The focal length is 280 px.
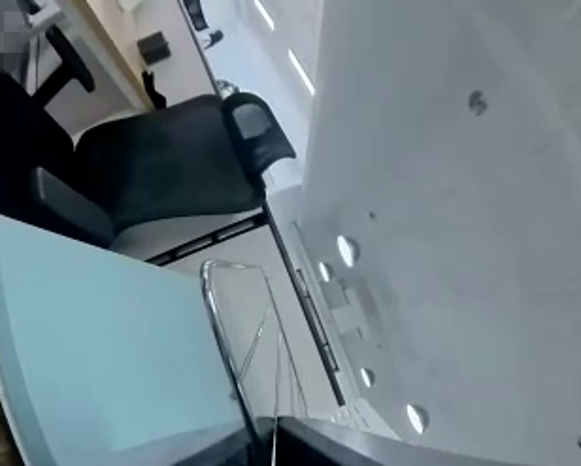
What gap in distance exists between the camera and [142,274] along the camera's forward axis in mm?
394

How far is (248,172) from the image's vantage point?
2.873 feet

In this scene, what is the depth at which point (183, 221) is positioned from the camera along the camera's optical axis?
3.175 ft

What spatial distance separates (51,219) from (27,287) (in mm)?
312

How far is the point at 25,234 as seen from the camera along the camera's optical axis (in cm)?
18.5

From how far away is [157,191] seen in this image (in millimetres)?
780

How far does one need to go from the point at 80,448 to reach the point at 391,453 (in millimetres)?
222

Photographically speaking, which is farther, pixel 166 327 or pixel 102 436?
pixel 166 327

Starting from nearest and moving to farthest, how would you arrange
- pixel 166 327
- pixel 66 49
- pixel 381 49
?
pixel 166 327 → pixel 66 49 → pixel 381 49

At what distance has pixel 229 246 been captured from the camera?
96.6 centimetres

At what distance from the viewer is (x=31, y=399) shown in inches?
4.94

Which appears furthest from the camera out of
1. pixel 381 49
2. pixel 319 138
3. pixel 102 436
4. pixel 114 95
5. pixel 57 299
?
pixel 319 138

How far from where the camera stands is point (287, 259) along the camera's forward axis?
0.978 m

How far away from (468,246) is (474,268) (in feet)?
0.991

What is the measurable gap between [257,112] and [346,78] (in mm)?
2373

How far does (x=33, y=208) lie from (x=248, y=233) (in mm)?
672

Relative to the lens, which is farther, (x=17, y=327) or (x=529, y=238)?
(x=529, y=238)

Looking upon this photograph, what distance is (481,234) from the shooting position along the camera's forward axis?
304.9cm

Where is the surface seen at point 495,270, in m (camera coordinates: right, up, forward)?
(2.426, -0.375, 2.978)

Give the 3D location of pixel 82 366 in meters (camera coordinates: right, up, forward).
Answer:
(-0.181, -0.111, 0.190)

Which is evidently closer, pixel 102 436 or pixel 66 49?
pixel 102 436

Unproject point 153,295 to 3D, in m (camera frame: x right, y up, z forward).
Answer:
(-0.214, -0.094, 0.406)

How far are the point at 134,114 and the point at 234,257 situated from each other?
659mm
